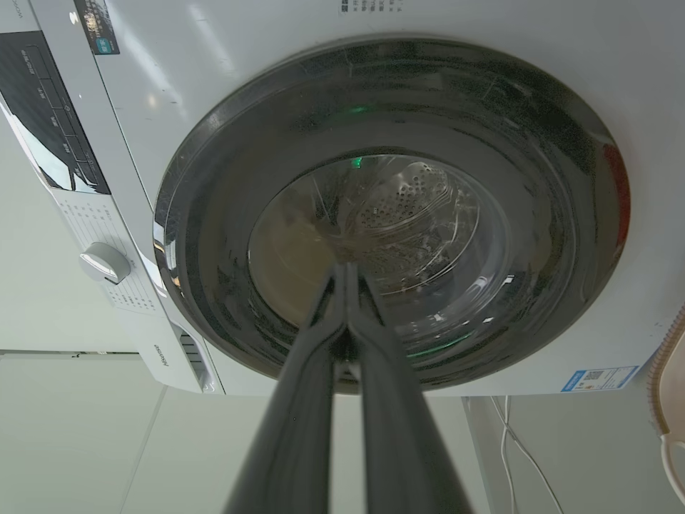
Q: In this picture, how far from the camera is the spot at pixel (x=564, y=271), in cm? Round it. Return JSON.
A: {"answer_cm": 38}
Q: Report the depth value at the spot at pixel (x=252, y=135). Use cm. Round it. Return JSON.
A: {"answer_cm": 27}
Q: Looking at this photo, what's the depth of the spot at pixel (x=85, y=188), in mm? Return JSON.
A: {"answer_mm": 370}
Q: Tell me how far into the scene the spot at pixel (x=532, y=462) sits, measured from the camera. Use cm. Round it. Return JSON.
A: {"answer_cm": 102}
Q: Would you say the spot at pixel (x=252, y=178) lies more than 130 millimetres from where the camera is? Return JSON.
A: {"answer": true}
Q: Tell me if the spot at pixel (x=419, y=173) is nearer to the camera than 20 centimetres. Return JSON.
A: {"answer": false}
